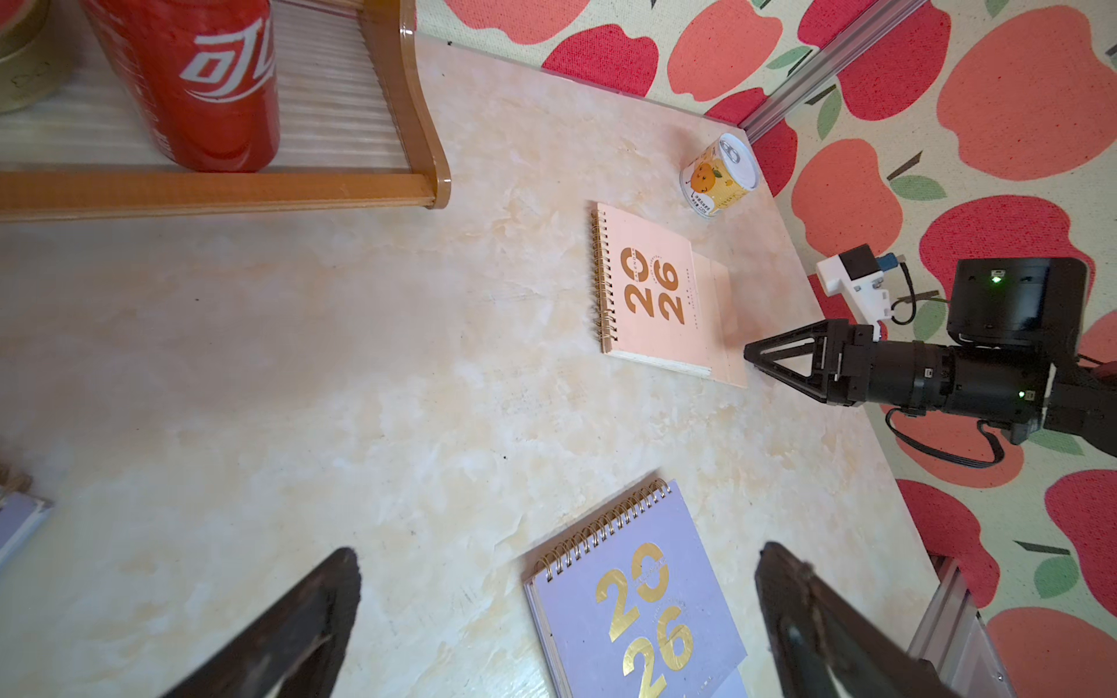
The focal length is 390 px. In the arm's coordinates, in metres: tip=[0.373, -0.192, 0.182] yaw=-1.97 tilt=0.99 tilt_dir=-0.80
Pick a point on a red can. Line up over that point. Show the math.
Red can: at (199, 78)
Spot straight below the gripper: (406, 539)
Offset right in the image ≈ -0.129 m
Offset up in the image ≈ 0.175 m
Image right, in the arm's axes = (cos(yaw), sin(yaw)) = (cos(-1.97), sin(-1.97)) = (-0.389, -0.921)
Image up, in the arm's axes = (-sin(yaw), cos(yaw)) = (0.921, -0.389)
Move = offset right · image right + offset up · image up = -0.129 · (-0.389, -0.921) + 0.175 · (0.921, -0.389) = (0.211, 0.051) m
Target = tip + move = (0.373, -0.192) + (0.211, 0.051) = (0.584, -0.141) m
Distance to move = √(0.211² + 0.051²) = 0.217 m
Lined up already (within 0.02 m)? 0.217 ≥ 0.02, so no
